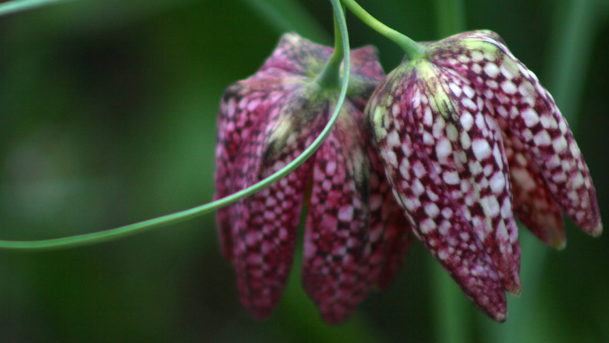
Compute the norm of the vector from the snake's head fritillary flower at (478, 161) to the flower petal at (271, 207). Answer in centimeters.
3.4 centimetres
Let me know the depth of the magenta petal at (432, 189). Answer in centimeters.
16.3 centimetres
is the flower petal at (271, 207) closer than 30 centimetres to the camera
(yes/no)
yes
Distance from the magenta petal at (432, 189) to point (307, 56) in centimeters?
3.7 centimetres
